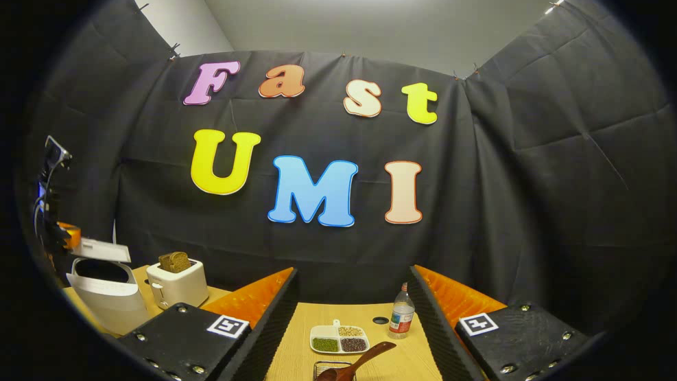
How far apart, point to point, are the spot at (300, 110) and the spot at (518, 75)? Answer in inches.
approx. 43in

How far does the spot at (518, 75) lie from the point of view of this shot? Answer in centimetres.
approx. 61cm

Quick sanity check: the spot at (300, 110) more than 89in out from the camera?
no

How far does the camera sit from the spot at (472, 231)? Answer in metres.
approx. 0.80m

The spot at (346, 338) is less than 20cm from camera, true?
no

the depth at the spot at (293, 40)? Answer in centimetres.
approx. 209cm

